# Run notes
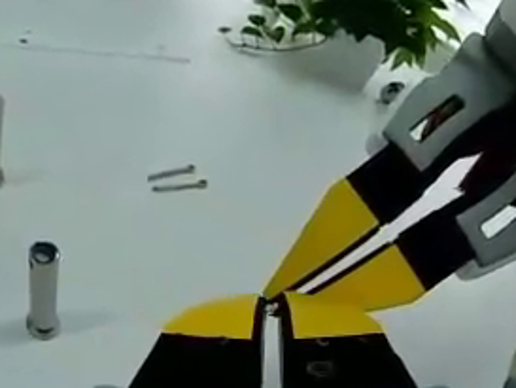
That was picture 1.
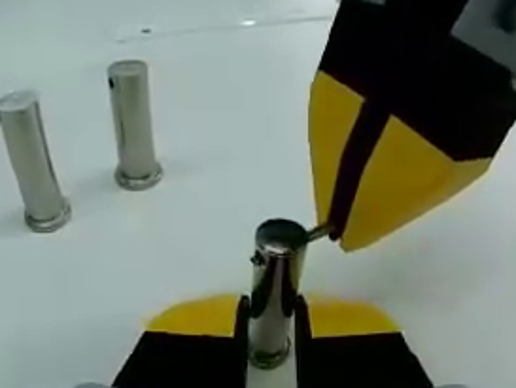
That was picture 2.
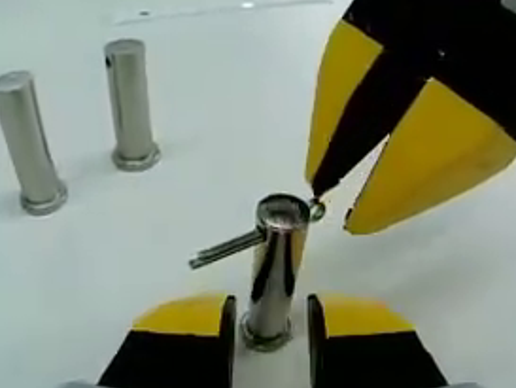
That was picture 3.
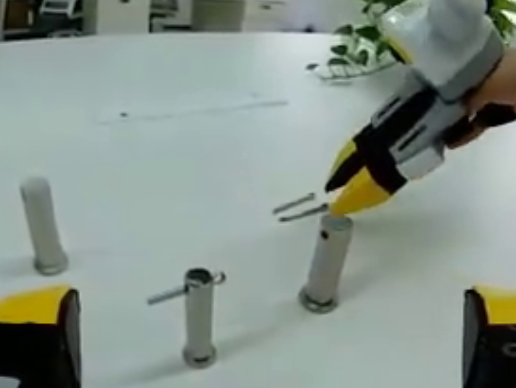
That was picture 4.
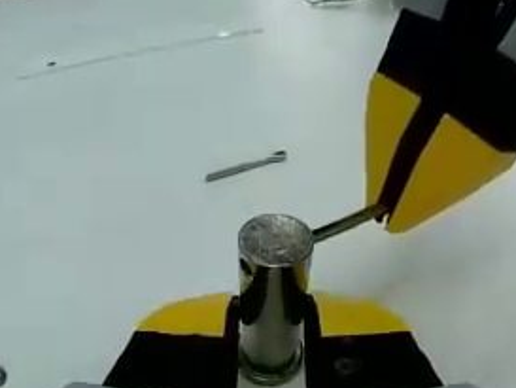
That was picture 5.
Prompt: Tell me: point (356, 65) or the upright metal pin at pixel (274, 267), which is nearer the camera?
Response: The upright metal pin at pixel (274, 267)

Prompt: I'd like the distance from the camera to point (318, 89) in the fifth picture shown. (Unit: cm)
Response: Approximately 32.5 cm

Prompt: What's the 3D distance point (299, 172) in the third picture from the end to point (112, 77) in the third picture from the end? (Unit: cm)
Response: Approximately 10.7 cm

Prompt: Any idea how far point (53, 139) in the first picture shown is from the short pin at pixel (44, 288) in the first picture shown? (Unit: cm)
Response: Approximately 18.3 cm

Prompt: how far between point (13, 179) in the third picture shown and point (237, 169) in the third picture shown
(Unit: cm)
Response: Approximately 12.2 cm

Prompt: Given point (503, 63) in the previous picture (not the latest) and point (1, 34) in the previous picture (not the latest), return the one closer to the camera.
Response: Point (503, 63) in the previous picture (not the latest)

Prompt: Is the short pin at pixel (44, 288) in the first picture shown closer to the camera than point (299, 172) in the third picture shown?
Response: Yes

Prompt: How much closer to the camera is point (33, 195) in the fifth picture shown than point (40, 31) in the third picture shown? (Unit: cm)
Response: 14.1 cm

